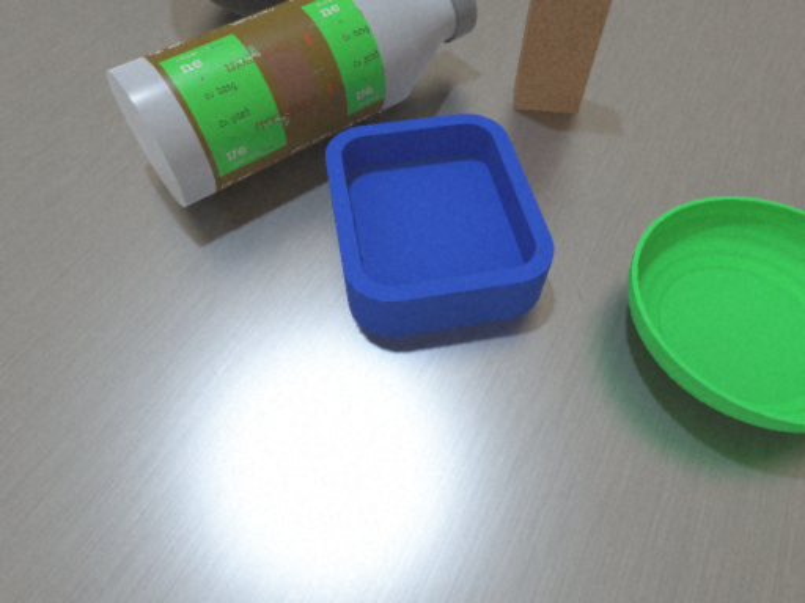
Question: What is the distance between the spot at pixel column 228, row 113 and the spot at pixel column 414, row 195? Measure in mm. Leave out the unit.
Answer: 88

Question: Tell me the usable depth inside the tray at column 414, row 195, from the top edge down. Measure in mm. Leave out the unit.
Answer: 19

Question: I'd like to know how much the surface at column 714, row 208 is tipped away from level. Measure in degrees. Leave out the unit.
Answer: 80

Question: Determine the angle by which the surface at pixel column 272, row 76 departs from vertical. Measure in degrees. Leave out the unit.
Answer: 45

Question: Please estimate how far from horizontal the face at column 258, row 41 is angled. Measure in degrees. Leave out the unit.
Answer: 16

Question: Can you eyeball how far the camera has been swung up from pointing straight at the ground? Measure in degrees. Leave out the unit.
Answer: 34

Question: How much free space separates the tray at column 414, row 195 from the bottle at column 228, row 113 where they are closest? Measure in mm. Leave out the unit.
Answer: 10

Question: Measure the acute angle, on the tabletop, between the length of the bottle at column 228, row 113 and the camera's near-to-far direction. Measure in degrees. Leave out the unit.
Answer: 53

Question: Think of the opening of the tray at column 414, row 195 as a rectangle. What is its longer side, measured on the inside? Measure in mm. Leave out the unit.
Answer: 85

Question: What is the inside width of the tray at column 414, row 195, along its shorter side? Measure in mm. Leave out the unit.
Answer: 70

